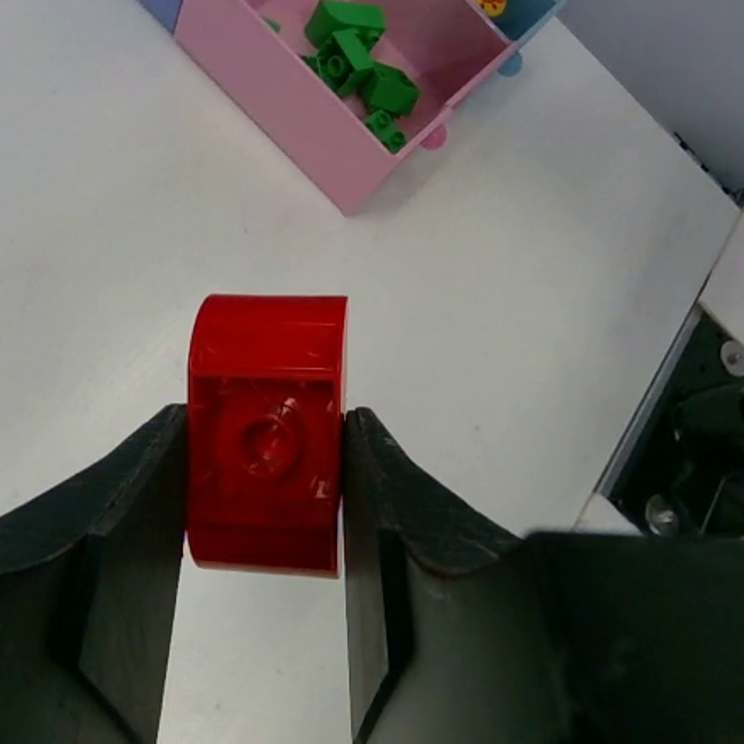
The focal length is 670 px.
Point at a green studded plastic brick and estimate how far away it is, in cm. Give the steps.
Position in the image: (334, 16)
Endpoints: (309, 21), (385, 28)
Size in the image = √((385 - 309)² + (28 - 21)²) = 76 px
Actual size ≈ 5.2 cm
Depth = focal length · actual size / size in the image = 670 · 5.2 / 76 = 45.8 cm
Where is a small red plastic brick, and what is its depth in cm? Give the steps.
Position in the image: (266, 355)
Endpoints: (260, 568), (269, 297)
Size in the image = √((269 - 260)² + (568 - 297)²) = 271 px
Actual size ≈ 5.6 cm
Depth = focal length · actual size / size in the image = 670 · 5.6 / 271 = 13.8 cm
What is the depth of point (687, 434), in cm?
46.5
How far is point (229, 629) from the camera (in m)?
0.339
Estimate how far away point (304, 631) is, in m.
0.351
